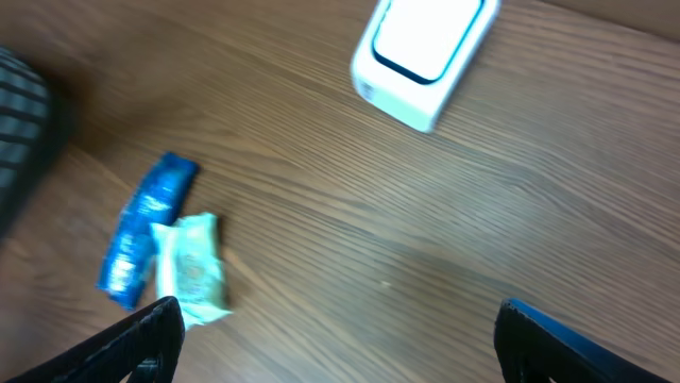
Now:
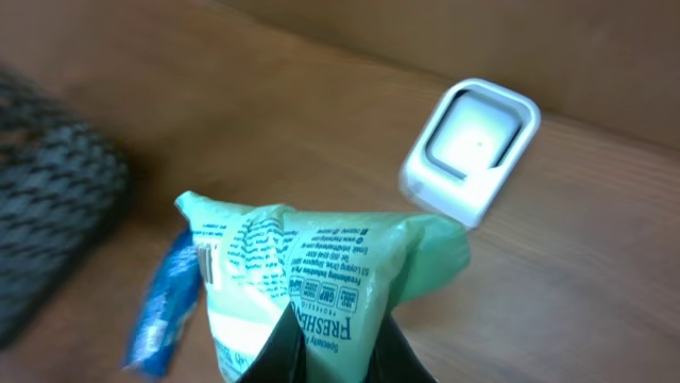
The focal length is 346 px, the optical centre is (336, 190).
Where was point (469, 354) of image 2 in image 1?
[420, 258]
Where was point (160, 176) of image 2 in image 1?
[90, 97]
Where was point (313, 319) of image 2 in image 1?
moved
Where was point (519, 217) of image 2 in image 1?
[475, 118]
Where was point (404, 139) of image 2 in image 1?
[354, 36]
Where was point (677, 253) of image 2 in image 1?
[628, 145]
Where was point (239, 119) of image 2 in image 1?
[167, 23]
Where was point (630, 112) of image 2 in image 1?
out of view
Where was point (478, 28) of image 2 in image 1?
out of view
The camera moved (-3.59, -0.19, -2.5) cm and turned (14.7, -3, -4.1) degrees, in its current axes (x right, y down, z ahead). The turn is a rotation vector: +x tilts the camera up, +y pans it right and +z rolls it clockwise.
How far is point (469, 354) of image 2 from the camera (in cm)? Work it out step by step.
Same point in image 1: (420, 258)
Lens distortion: small
With the camera's turn undone = (420, 258) rotated by (-14.7, 3, 4.1) degrees = (439, 367)
Shift in x = 439 - 469 = -30 px
Pixels from centre = 439 - 336 = 103 px
Depth = (focal length · move right - pixels from centre · move ahead) / shift = (346 · (-3.59) - 103 · (-2.5)) / (-30) = (-1242.14 - (-257.5)) / (-30) = -984.64 / (-30) = 32.8 cm
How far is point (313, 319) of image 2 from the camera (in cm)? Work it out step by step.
Same point in image 1: it moved, so can't triangulate
Estimated depth ≈ 7.3 cm
